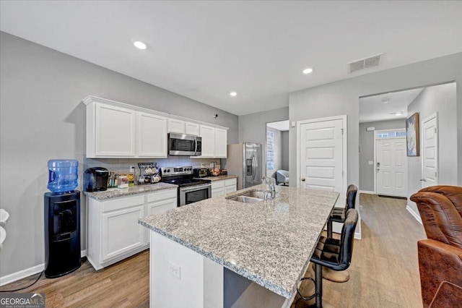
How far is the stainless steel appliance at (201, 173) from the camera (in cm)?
410.2
